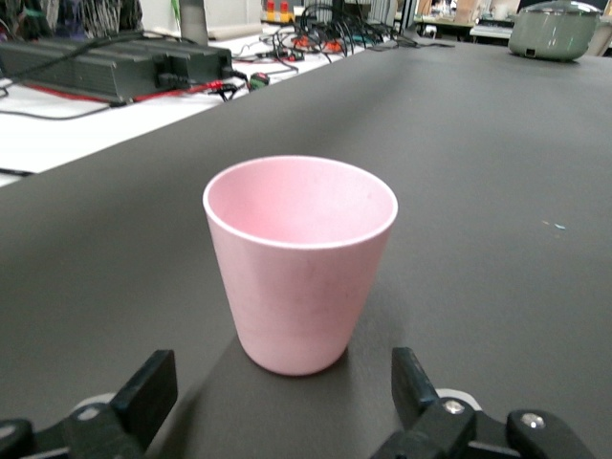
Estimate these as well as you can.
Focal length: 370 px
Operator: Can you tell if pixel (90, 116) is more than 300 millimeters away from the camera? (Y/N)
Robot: Y.
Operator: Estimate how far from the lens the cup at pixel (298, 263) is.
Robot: About 121 millimeters.
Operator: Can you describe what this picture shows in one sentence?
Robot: A pink cup stands on a dark grey surface in front of two black gripper fingers, with cables and electronic equipment on a white surface in the background.
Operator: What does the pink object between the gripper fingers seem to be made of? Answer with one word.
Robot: Plastic
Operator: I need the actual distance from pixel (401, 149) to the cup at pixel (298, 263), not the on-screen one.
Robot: About 345 millimeters.
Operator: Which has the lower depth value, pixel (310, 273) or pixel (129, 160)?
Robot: Pixel (310, 273).
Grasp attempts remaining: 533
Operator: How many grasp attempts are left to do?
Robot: There are 533 grasp attempts remaining.
